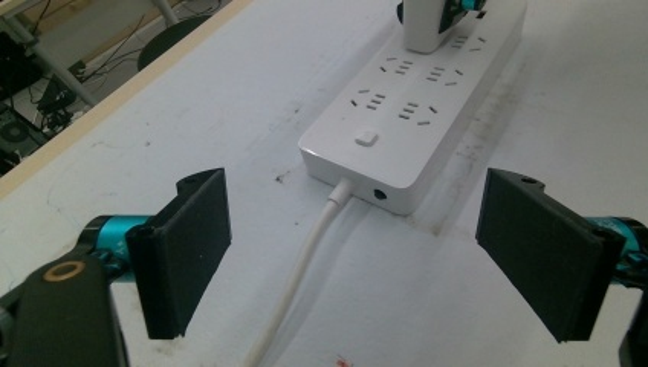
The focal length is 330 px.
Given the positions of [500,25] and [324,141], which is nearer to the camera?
[324,141]

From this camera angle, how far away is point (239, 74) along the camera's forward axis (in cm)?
35.9

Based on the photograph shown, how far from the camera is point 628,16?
0.278 metres

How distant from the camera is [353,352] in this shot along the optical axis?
16.9 cm

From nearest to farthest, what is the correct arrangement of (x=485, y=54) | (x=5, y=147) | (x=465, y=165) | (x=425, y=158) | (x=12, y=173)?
1. (x=425, y=158)
2. (x=465, y=165)
3. (x=485, y=54)
4. (x=12, y=173)
5. (x=5, y=147)

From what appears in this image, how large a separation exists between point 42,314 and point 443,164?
21.6cm

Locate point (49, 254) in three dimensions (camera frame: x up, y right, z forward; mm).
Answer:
(-56, -217, 260)

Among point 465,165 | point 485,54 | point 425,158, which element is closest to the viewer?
point 425,158

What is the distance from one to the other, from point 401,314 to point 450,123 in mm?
121

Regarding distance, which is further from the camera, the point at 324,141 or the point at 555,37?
the point at 555,37

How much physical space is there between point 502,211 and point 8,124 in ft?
5.754

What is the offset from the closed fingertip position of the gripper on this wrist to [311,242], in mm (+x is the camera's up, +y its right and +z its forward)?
(-28, -18, 89)

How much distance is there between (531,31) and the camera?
0.968 feet

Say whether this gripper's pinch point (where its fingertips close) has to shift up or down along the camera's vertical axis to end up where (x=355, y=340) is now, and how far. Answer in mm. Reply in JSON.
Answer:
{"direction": "down", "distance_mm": 74}

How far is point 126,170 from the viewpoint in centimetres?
30.2

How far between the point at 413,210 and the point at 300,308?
0.297ft

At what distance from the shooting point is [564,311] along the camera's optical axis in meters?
0.071

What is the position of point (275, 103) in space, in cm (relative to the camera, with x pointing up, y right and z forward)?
(7.6, -4.6, 31.3)

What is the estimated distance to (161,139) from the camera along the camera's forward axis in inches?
12.50

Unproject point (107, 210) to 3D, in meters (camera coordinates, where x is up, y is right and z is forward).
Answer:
(-0.022, -0.181, 0.276)

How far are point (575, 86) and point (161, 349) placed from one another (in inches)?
13.12

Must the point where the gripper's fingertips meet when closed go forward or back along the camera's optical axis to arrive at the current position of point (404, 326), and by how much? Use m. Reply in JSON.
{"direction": "forward", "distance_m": 0.058}

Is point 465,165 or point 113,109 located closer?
point 465,165

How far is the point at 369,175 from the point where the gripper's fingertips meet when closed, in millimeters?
88

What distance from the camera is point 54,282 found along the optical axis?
6.0cm

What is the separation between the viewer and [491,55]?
24.2cm

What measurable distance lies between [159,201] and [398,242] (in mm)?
191
